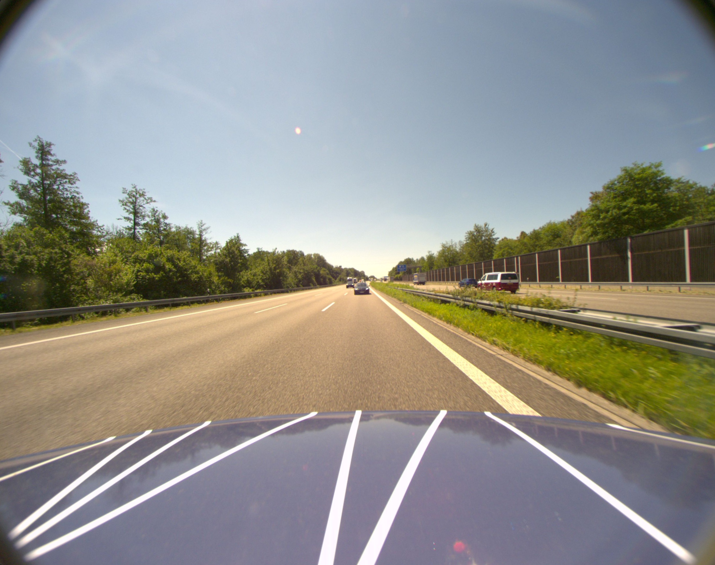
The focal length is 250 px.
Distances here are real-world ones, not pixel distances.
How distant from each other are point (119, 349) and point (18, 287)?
1119 cm

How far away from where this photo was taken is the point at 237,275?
1309 inches

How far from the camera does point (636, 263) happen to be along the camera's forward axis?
2226 cm

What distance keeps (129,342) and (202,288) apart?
19.9 meters

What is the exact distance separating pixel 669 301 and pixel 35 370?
2560 centimetres

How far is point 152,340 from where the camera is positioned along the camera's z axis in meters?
7.98

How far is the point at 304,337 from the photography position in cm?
776

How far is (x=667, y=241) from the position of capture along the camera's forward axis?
20.0 meters

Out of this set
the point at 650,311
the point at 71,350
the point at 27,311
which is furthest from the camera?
the point at 27,311

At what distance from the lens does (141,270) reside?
20672mm

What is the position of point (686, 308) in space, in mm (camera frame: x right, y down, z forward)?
(14402, 1000, 11045)

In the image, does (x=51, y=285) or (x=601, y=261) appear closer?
(x=51, y=285)

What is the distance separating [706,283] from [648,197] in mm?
10268

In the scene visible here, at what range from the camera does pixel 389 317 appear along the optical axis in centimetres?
1137

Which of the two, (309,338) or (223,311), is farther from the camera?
(223,311)

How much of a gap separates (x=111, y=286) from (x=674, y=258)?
4425 cm

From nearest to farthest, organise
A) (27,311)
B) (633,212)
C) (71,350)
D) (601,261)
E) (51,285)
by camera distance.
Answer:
1. (71,350)
2. (27,311)
3. (51,285)
4. (633,212)
5. (601,261)

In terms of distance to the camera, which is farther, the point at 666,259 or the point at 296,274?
the point at 296,274

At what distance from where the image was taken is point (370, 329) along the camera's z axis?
8765 millimetres

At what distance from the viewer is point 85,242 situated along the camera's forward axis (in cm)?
2800

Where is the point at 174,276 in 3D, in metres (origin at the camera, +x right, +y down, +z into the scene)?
(-16.23, -0.75, 22.13)

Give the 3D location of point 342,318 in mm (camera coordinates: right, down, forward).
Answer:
(-734, 1524, 11446)

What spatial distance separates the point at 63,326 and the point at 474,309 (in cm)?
1756
